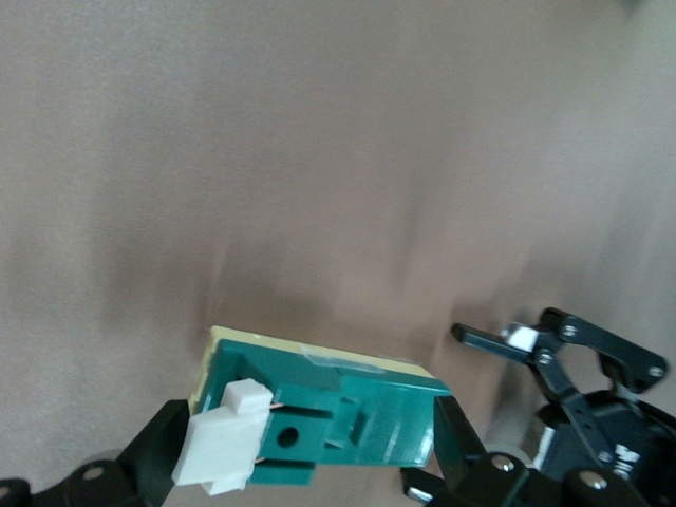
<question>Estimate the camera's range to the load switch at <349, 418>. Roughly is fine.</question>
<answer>18 centimeters</answer>
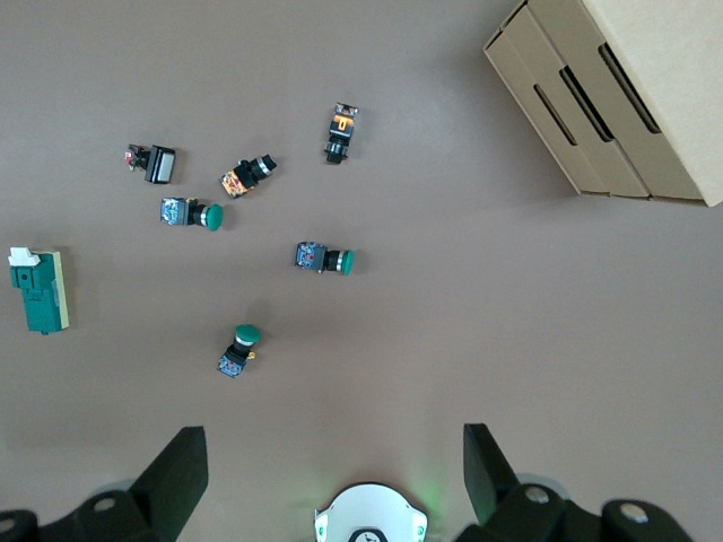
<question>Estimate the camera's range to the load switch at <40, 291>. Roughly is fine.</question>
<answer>63 centimeters</answer>
